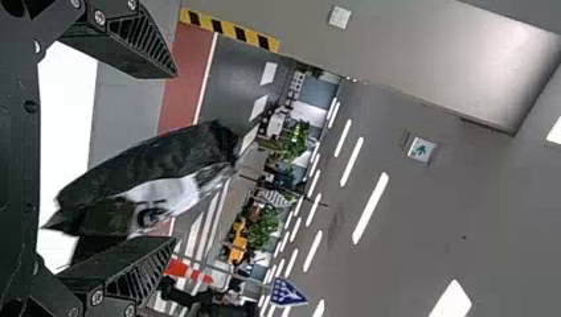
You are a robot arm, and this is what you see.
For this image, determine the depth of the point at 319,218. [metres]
7.994 metres.

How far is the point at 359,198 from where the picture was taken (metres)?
About 5.368 metres from the camera.

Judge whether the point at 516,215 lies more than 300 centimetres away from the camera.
No

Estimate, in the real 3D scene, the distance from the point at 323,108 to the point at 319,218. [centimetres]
Around 706.6 centimetres.

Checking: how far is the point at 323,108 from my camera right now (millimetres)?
I'd say 13712 millimetres.

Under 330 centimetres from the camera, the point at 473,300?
Yes

